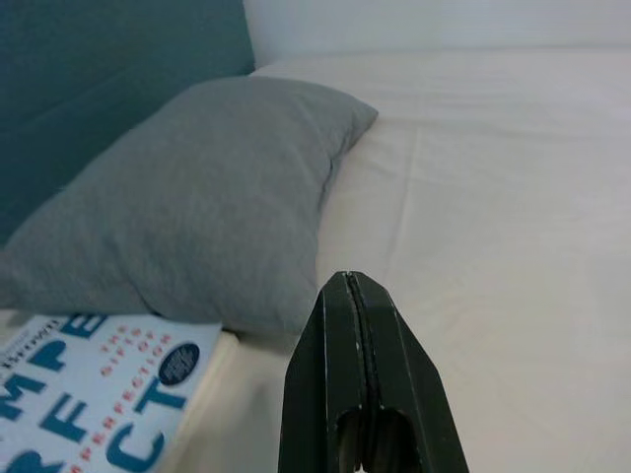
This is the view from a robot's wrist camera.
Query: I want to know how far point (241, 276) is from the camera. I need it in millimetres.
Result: 263 mm
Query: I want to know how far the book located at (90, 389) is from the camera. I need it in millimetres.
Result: 291 mm
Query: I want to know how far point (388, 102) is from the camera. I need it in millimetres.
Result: 599 mm
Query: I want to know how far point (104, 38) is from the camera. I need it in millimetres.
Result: 519 mm
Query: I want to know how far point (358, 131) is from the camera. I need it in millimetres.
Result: 534 mm
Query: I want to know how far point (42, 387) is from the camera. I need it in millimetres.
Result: 302 mm
